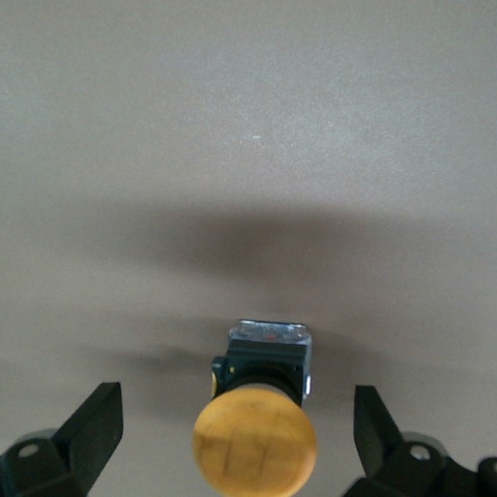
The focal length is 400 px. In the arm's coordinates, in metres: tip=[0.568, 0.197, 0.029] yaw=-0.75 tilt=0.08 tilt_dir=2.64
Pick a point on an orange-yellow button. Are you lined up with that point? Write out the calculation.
Orange-yellow button: at (253, 445)
Going straight down, the gripper lands at: (242, 395)
Error right in the picture ≈ 0.009 m
Error up in the picture ≈ 0.007 m (measured in the arm's xy plane; from this camera angle, the point appears below the landing spot)
Picture right, in the arm's axes = (cos(yaw), sin(yaw)) = (cos(-0.75), sin(-0.75)) = (0.732, -0.682)
Picture up, in the arm's axes = (-sin(yaw), cos(yaw)) = (0.682, 0.732)
Move = error right * picture right + error up * picture up = 0.009 * (0.732, -0.682) + 0.007 * (0.682, 0.732) = (0.011, -0.001) m
New position = tip + move = (0.568, 0.197) + (0.011, -0.001) = (0.579, 0.196) m
Length of the move = sqrt(0.011^2 + (-0.001)^2) = 0.011 m
Lined up (within 0.02 m)? 0.011 < 0.02, so yes
